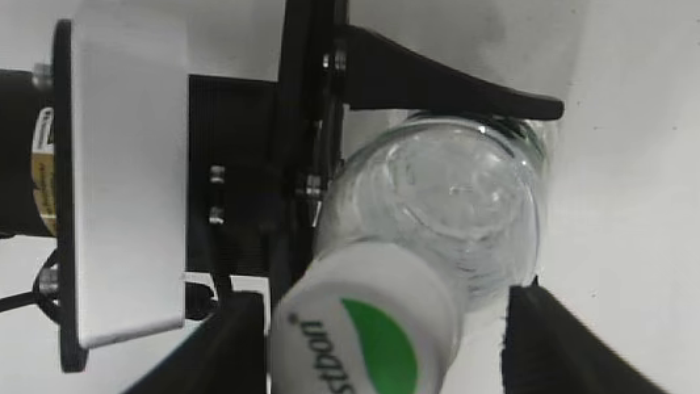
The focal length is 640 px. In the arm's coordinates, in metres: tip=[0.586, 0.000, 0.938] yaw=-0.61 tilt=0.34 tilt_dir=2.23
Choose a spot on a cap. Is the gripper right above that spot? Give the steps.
Cap: pixel (364, 360)
Where the gripper would land: (385, 335)
Error right in the picture ≈ 0.002 m
Error up in the picture ≈ 0.005 m, after correcting for the viewing angle (in raw pixels, the point is below the landing spot)
Picture right, in the arm's axes = (cos(yaw), sin(yaw)) = (cos(-0.61), sin(-0.61)) = (0.820, -0.573)
Picture up, in the arm's axes = (-sin(yaw), cos(yaw)) = (0.573, 0.820)
Move = error right × picture right + error up × picture up = 0.002 × (0.820, -0.573) + 0.005 × (0.573, 0.820) = (0.005, 0.003) m
Target = tip + move = (0.586, 0.000) + (0.005, 0.003) = (0.591, 0.003) m
Length of the move = √(0.005² + 0.003²) = 0.006 m
Lined up (within 0.02 m)? 0.006 < 0.02, so yes
